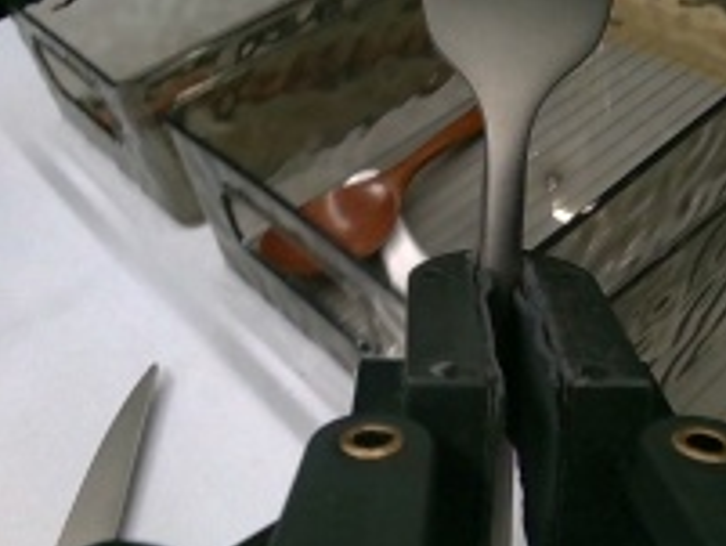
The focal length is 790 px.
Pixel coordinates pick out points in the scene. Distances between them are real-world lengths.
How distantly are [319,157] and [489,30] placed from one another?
0.283 m

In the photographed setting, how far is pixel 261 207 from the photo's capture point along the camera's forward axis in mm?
258

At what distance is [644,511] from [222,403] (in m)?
0.234

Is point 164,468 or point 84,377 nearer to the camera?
point 164,468

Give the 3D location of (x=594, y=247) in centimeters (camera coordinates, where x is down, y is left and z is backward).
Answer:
(-0.7, -6.8, -22.7)

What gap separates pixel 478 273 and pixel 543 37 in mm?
30

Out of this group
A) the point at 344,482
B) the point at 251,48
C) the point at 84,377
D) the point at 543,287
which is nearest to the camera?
the point at 344,482

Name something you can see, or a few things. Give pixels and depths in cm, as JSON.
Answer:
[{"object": "fork", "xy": [525, 5], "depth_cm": 9.3}, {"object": "reddish spoon", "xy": [366, 211], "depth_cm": 32.1}]

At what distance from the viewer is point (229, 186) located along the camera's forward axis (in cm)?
27.2

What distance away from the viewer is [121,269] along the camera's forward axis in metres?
0.349

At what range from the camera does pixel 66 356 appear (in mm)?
318

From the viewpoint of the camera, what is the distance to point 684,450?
0.220ft

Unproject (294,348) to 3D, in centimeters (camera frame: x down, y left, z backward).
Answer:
(2.8, 2.5, -29.9)

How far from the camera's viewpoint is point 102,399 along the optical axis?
29.9cm

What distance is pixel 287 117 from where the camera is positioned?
353 mm

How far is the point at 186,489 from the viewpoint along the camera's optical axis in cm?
26.5

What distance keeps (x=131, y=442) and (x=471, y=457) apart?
8.81 inches
